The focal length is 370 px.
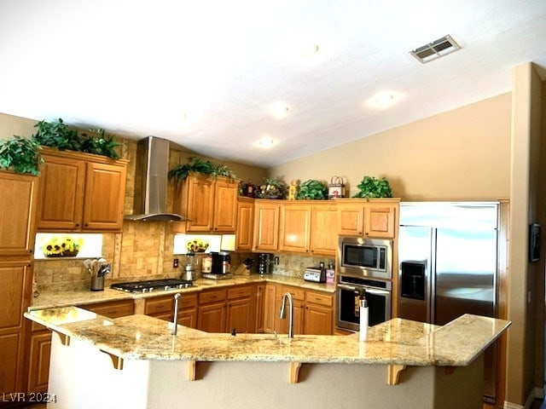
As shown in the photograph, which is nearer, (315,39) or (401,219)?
(315,39)

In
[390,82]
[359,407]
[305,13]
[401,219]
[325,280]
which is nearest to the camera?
[359,407]

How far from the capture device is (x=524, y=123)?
3635 millimetres

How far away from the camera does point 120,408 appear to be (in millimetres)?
1978

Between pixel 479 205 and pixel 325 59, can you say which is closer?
pixel 325 59

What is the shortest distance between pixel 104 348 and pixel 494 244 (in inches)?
146

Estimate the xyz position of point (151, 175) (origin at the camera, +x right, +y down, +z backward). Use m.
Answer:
(-1.52, -0.37, -4.59)

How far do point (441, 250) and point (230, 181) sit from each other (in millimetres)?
2998

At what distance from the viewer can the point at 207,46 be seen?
2.86 meters

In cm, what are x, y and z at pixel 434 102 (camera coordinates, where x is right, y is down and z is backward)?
(195, -123, -443)

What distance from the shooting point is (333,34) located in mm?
2826

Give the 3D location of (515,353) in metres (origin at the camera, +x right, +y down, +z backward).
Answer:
(2.37, 1.45, -3.58)

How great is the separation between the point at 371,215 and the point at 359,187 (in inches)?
18.0

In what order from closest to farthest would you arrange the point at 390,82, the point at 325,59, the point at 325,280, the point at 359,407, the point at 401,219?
1. the point at 359,407
2. the point at 325,59
3. the point at 390,82
4. the point at 401,219
5. the point at 325,280

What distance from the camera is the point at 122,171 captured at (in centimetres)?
422

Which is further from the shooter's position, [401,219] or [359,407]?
[401,219]

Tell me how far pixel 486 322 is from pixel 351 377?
141 cm

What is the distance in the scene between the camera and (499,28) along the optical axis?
299cm

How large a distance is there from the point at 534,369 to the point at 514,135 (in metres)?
2.61

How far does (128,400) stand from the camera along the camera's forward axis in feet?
6.31

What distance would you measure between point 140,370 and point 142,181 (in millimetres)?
3125

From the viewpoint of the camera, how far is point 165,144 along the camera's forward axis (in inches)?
185

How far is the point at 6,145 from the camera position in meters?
3.13
